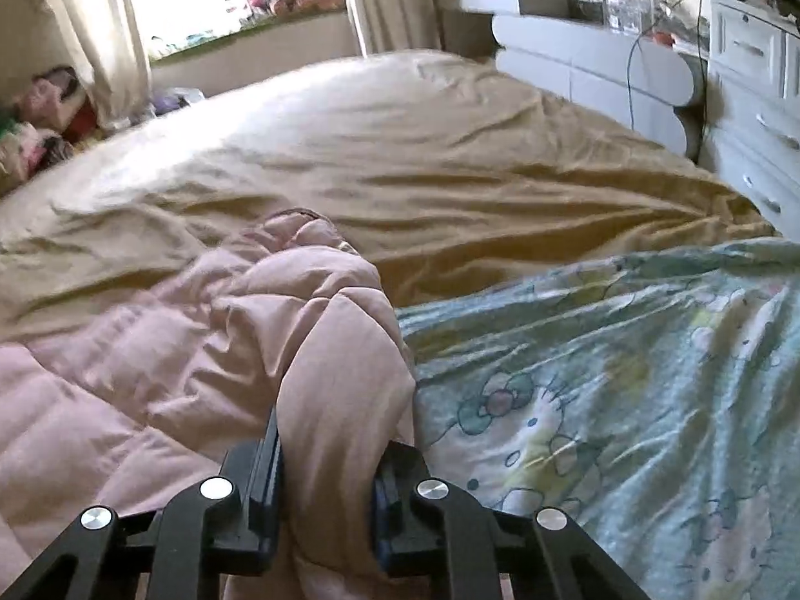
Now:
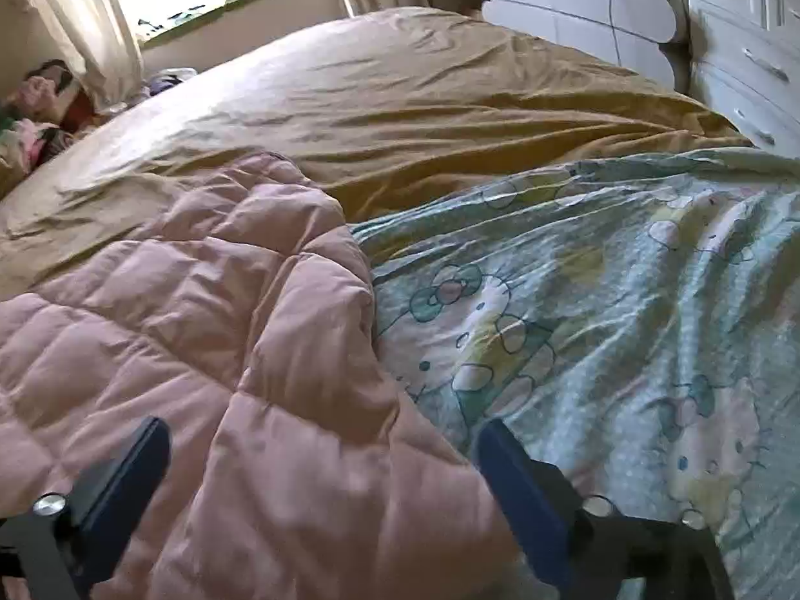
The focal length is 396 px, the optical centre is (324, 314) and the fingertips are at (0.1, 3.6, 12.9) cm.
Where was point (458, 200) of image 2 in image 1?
[508, 295]
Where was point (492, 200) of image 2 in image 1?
[544, 298]
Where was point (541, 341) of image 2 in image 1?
[590, 462]
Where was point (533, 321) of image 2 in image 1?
[584, 441]
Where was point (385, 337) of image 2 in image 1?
[433, 450]
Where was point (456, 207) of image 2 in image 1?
[507, 304]
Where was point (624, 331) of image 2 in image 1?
[667, 450]
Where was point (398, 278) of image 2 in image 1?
[445, 382]
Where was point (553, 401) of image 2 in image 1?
[598, 524]
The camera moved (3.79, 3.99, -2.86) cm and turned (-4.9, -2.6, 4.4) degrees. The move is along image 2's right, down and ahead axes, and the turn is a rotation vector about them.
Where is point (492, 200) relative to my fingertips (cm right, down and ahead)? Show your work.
In image 1: (544, 298)
Lens distortion: too large to triangulate
Estimated depth ~ 26.7 cm
Right of the camera ~ 12.5 cm
Down from the camera ~ -8.5 cm
Offset = (right, down, depth) - fingertips = (12.5, -8.5, 26.7) - (0.1, 3.6, 12.9) = (12.4, -12.1, 13.8) cm
Would closing now pinch that exact spot? no
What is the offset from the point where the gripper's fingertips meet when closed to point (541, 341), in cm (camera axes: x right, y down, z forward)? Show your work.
In image 1: (590, 462)
Lens distortion: too large to triangulate
Estimated depth ~ 19.7 cm
Right of the camera ~ 12.2 cm
Down from the camera ~ 1.5 cm
Offset = (right, down, depth) - fingertips = (12.2, 1.5, 19.7) - (0.1, 3.6, 12.9) = (12.1, -2.1, 6.8) cm
Would closing now pinch that exact spot? no
